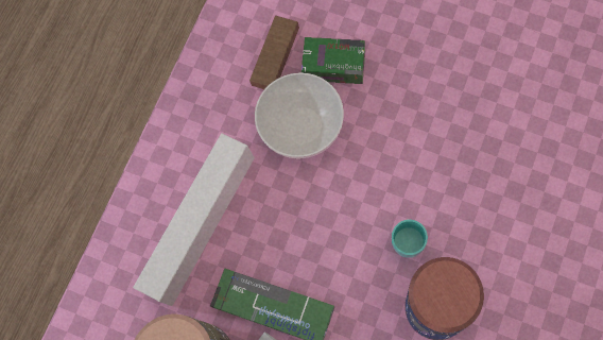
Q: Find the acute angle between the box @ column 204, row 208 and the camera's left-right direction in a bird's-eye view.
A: Approximately 62 degrees
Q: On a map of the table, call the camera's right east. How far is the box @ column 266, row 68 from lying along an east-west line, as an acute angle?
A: Approximately 71 degrees
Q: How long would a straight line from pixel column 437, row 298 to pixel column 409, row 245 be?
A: Approximately 13.5 centimetres
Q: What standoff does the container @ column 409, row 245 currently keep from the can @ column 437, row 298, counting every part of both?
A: Approximately 2.2 centimetres
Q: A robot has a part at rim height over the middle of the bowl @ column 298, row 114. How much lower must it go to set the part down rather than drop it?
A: Approximately 3.6 centimetres
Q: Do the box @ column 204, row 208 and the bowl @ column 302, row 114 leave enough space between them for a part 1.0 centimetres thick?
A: Yes
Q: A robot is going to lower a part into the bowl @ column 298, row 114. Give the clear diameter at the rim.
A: Approximately 9.1 centimetres
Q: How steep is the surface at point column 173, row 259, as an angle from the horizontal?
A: Approximately 0 degrees
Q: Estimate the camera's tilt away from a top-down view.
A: Approximately 17 degrees
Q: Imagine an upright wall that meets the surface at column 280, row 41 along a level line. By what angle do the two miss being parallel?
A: Approximately 90 degrees
